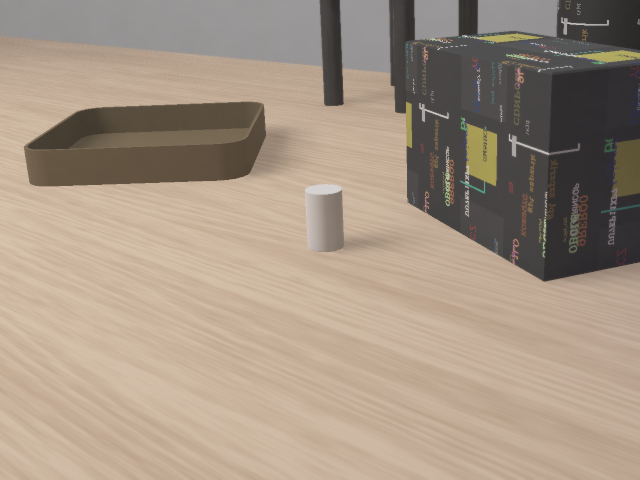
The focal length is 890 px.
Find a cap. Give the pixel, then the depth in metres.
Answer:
(324, 217), 0.401 metres

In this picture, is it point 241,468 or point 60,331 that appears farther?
point 60,331

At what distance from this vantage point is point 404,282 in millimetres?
368

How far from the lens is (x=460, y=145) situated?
407 millimetres

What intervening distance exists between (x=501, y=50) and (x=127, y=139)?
0.329 m

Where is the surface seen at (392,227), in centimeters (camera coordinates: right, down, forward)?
(3.6, -0.6, 43.5)

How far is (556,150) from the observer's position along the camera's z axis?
13.52 inches

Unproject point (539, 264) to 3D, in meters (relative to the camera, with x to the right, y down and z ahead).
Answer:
(0.090, 0.010, 0.361)

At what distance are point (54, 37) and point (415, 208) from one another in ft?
9.563

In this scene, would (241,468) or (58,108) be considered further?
(58,108)

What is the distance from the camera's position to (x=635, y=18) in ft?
1.703

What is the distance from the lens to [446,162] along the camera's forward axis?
0.423m

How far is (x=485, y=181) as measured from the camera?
0.391 m

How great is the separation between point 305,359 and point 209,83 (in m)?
0.617

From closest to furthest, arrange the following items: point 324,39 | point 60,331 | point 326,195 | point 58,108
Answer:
point 60,331 < point 326,195 < point 324,39 < point 58,108

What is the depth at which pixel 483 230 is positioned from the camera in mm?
400

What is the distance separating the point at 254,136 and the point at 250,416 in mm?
326

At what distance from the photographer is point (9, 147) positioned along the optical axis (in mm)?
647
